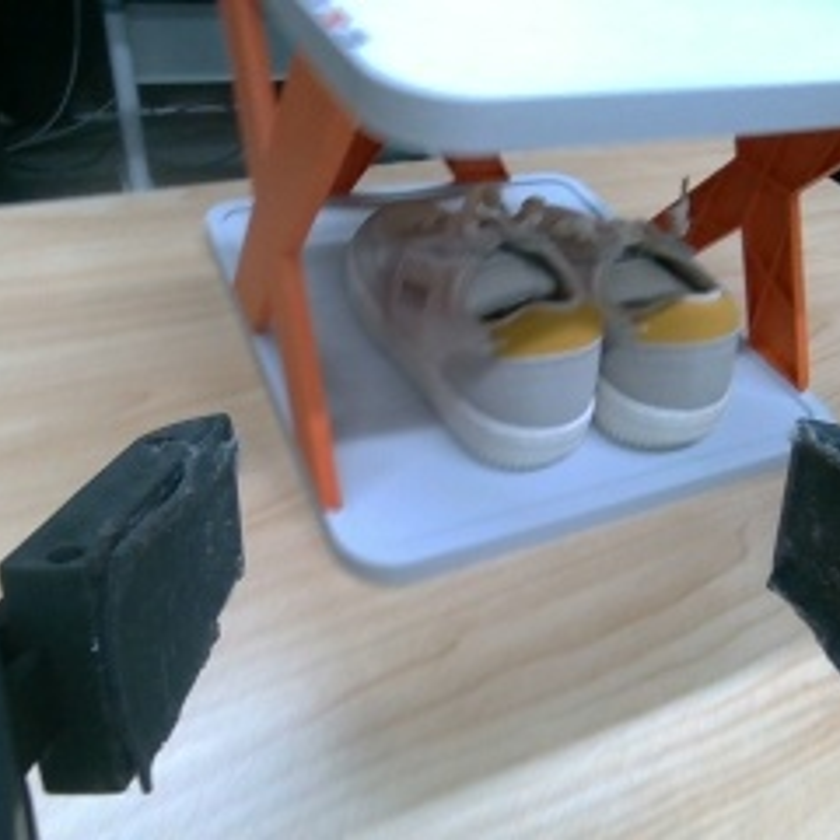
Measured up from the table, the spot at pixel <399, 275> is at 2.1 in.
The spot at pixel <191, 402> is 0.0 in above the table.
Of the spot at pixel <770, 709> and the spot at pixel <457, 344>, the spot at pixel <457, 344> is higher.
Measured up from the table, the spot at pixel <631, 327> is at 2.4 in.
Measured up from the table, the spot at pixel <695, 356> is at 2.2 in.
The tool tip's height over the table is 5.8 in.
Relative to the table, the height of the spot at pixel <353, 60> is 6.7 in.
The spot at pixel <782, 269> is 2.2 in above the table.
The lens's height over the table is 9.1 in.
